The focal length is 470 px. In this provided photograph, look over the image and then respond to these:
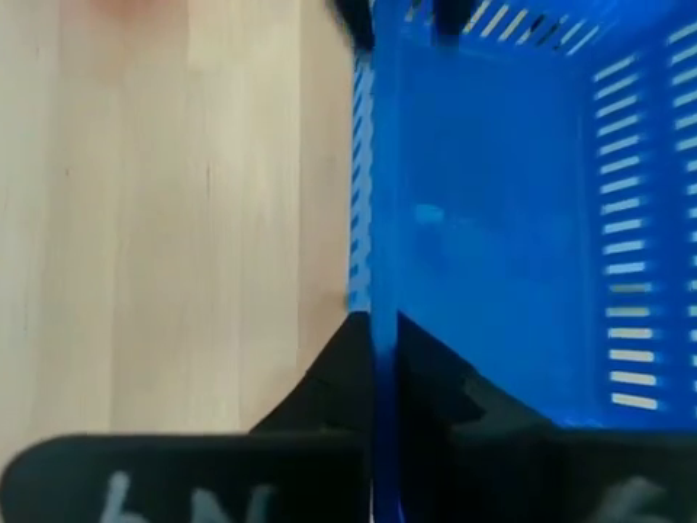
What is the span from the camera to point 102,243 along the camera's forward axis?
1.118ft

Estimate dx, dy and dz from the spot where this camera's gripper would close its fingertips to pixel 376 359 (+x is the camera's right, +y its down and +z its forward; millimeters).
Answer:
(1, -1, -24)

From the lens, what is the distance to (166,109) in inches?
14.43

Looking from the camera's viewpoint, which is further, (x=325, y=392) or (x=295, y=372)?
(x=295, y=372)

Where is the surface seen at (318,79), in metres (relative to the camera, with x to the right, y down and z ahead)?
(-0.027, -0.161, 0.414)

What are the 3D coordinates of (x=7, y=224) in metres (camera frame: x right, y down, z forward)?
(-0.244, -0.026, 0.320)

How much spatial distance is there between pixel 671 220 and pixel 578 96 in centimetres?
7.7

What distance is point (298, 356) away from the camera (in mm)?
384

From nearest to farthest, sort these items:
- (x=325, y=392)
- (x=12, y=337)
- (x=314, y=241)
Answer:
(x=325, y=392), (x=12, y=337), (x=314, y=241)

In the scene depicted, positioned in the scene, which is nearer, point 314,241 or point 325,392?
point 325,392

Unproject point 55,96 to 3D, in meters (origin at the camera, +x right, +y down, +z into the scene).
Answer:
(-0.221, -0.124, 0.340)

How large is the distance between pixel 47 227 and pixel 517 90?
32.2 cm

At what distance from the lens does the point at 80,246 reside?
0.335 meters

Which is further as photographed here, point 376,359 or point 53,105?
point 53,105

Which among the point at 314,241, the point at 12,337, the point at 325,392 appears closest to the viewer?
the point at 325,392

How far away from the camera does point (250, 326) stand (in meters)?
0.373

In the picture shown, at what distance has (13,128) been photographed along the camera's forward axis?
0.328m

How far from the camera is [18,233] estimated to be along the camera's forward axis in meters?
0.322

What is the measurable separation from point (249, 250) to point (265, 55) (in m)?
0.169

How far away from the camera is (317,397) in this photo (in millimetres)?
68

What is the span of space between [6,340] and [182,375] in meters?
0.123

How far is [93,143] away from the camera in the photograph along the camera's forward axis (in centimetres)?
34.6

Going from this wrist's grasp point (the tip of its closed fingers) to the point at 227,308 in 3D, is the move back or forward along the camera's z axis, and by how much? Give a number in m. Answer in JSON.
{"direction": "forward", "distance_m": 0.258}

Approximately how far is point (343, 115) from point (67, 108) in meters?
0.222

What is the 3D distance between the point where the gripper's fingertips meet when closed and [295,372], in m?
0.285

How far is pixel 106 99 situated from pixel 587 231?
34.3cm

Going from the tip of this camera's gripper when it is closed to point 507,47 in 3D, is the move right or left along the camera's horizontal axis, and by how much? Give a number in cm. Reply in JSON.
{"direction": "right", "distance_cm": 7.2}
